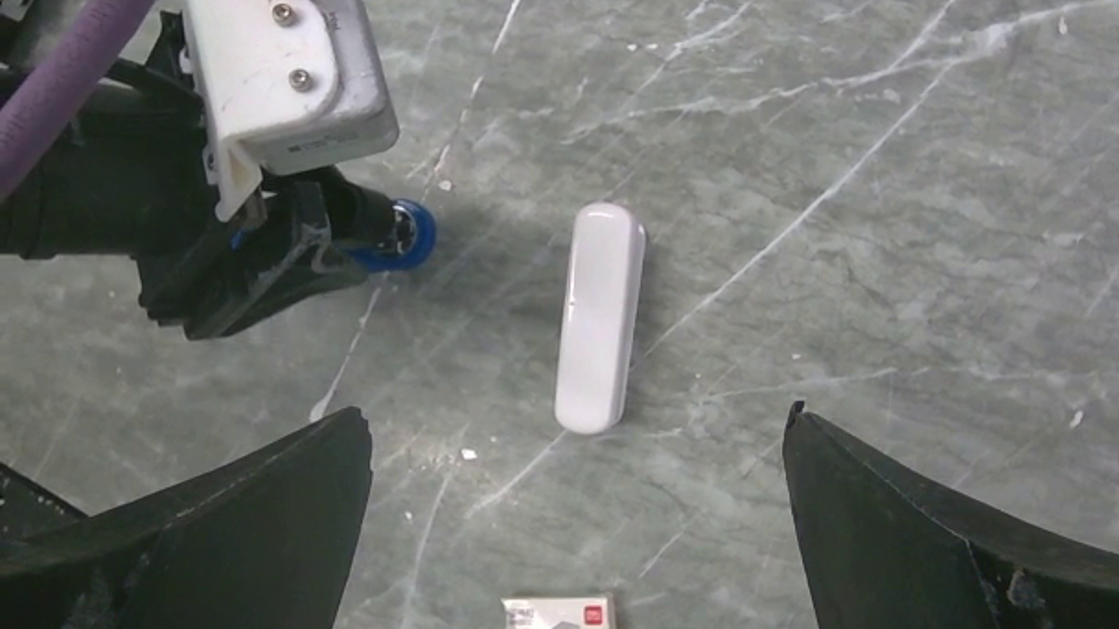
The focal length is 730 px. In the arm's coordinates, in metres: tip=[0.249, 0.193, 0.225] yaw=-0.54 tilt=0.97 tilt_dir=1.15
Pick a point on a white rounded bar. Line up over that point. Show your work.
White rounded bar: at (600, 317)
Where the gripper would land: (672, 411)
Error right in the image: about -0.027 m
Error up in the image: about 0.042 m
Image right, in the arm's axes = (cos(yaw), sin(yaw)) = (cos(-0.54), sin(-0.54)) = (0.858, -0.514)
Image up, in the arm's axes = (-sin(yaw), cos(yaw)) = (0.514, 0.858)
Move = error right * image right + error up * image up = -0.027 * (0.858, -0.514) + 0.042 * (0.514, 0.858) = (-0.002, 0.050) m
Target = tip + move = (0.249, 0.193) + (-0.002, 0.050) = (0.247, 0.243) m
Distance to move = sqrt((-0.002)^2 + 0.050^2) = 0.050 m
Lined up before moving (within 0.02 m)? 0.050 >= 0.02, so no
